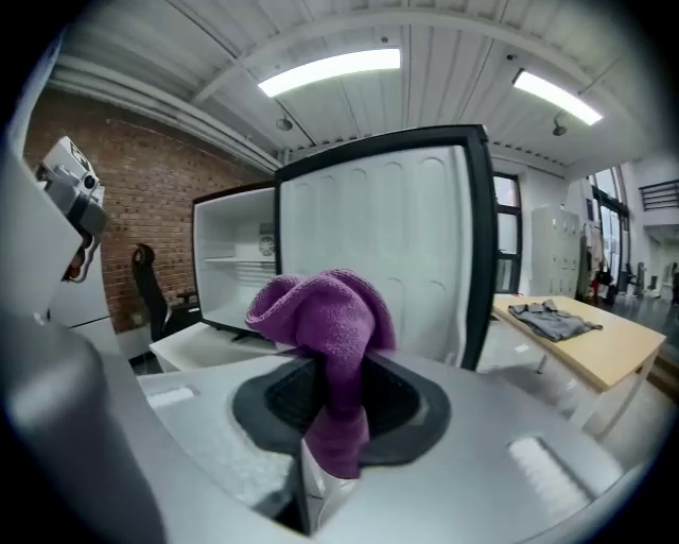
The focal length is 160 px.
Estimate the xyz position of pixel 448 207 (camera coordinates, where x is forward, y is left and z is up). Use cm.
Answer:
(17.4, -13.7, 7.7)

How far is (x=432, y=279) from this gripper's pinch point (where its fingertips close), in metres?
0.160

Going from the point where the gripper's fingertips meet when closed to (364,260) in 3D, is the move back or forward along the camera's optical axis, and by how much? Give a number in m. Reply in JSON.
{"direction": "forward", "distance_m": 0.142}

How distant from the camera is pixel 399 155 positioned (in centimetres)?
19.6

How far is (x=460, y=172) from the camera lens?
0.147 meters

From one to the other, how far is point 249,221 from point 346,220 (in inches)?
21.08

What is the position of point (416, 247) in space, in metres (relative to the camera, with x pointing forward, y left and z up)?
(0.204, -0.102, 0.029)

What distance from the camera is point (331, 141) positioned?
2188mm

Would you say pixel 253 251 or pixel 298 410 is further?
pixel 253 251

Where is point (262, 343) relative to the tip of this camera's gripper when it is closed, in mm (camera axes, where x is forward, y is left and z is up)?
(335, 234, -179)

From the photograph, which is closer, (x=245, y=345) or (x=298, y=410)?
(x=298, y=410)

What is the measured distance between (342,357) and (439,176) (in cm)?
23.1

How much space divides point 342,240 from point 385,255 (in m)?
0.078

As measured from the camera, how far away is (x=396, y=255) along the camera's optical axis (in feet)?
0.721

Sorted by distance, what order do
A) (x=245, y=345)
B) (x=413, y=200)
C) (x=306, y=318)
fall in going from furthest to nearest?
(x=245, y=345)
(x=413, y=200)
(x=306, y=318)

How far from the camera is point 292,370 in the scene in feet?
0.224

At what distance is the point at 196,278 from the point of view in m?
0.454

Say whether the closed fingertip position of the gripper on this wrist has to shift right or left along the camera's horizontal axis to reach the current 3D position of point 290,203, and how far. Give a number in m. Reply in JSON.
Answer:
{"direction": "left", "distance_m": 0.099}

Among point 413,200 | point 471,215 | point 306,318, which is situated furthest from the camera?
point 413,200

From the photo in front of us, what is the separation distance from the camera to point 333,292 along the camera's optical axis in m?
0.097

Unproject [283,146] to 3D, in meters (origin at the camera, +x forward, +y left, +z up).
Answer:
(2.217, 0.946, 2.044)

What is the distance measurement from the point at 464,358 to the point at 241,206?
68.0cm

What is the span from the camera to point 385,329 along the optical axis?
0.100 meters

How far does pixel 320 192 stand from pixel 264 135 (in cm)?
268.7

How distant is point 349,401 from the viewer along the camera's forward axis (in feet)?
0.296

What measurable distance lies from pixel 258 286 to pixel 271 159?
236.8 cm

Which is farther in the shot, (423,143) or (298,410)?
(423,143)
